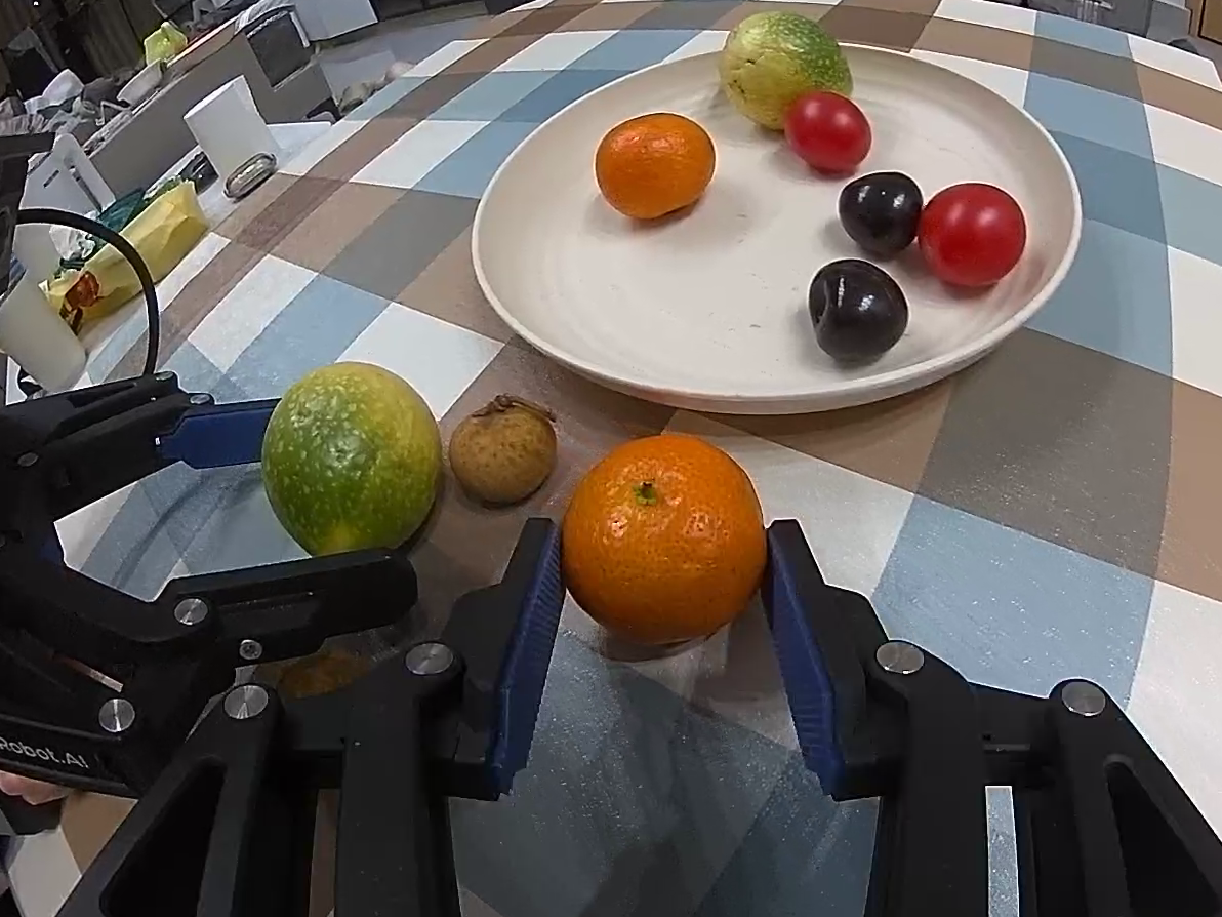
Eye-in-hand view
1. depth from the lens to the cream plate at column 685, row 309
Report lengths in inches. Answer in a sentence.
The camera's distance to the cream plate at column 685, row 309 comes out to 7.3 inches.
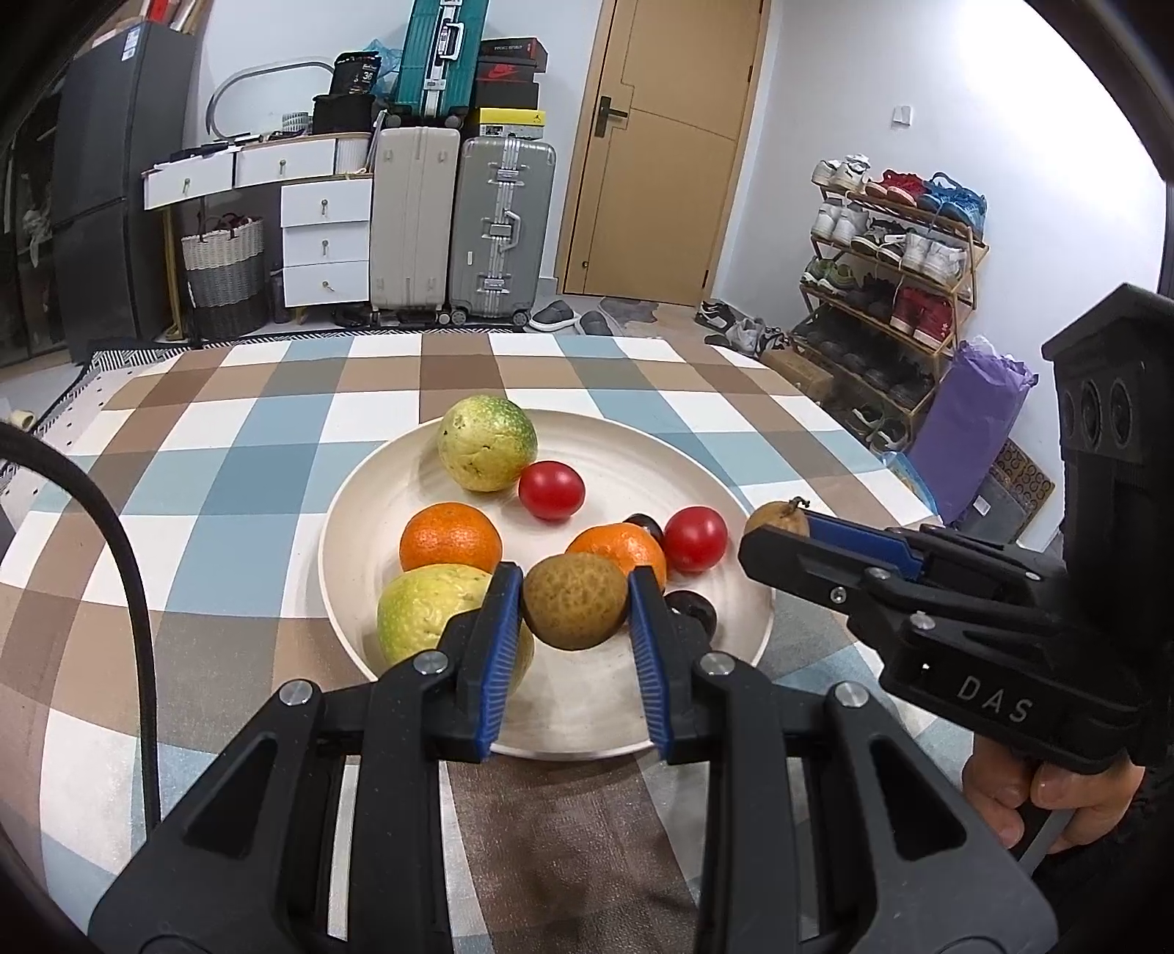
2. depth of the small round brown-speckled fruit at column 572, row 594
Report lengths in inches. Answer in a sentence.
The camera's distance to the small round brown-speckled fruit at column 572, row 594 comes out to 4.2 inches.
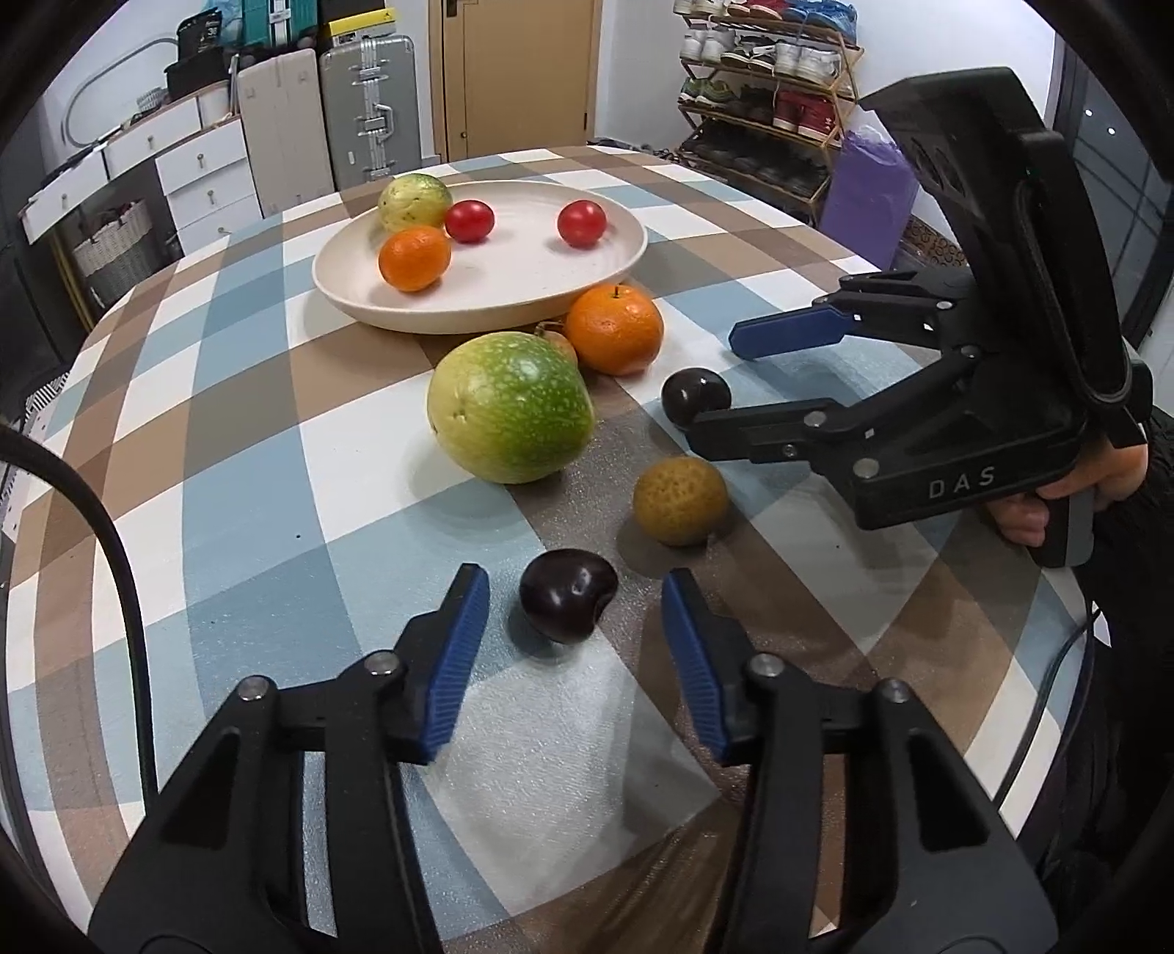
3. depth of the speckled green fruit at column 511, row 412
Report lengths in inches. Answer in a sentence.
The camera's distance to the speckled green fruit at column 511, row 412 comes out to 4.8 inches.
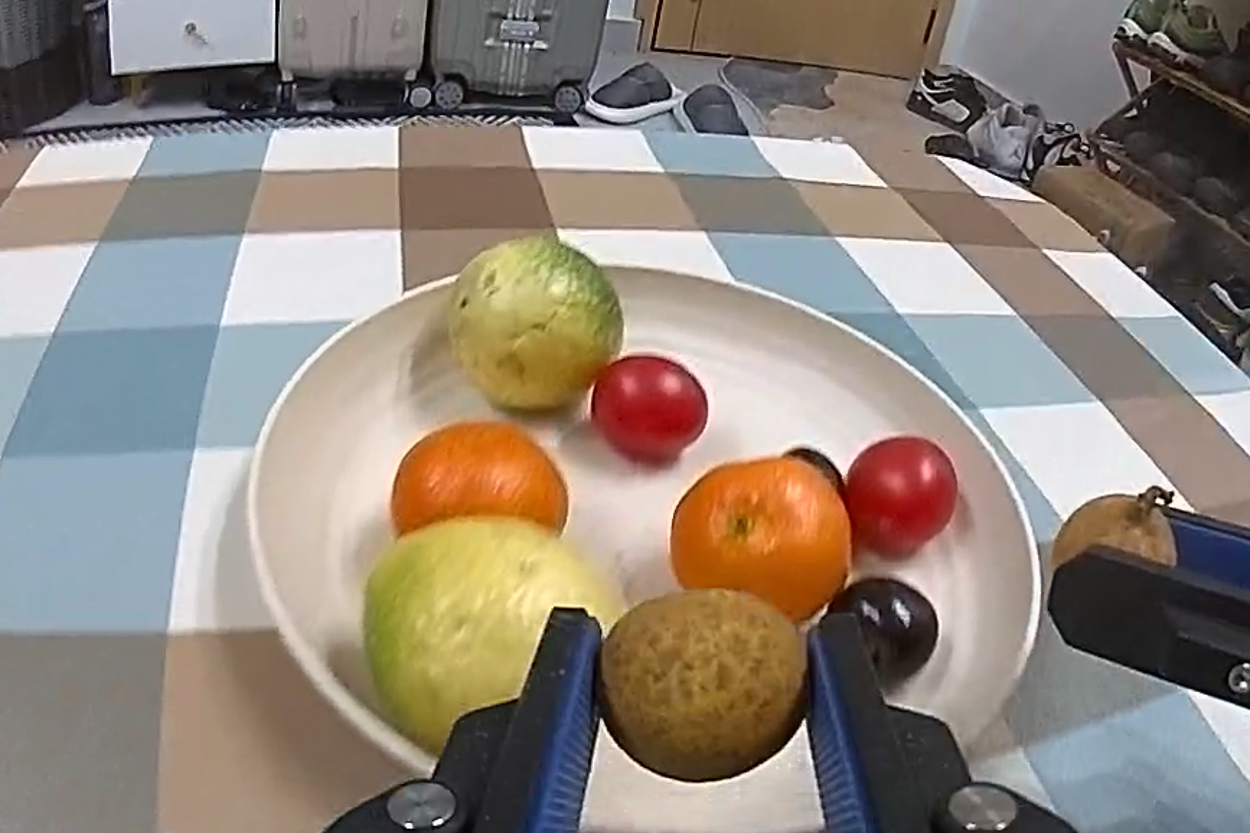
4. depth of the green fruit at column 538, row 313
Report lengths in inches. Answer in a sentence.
The camera's distance to the green fruit at column 538, row 313 comes out to 9.1 inches.
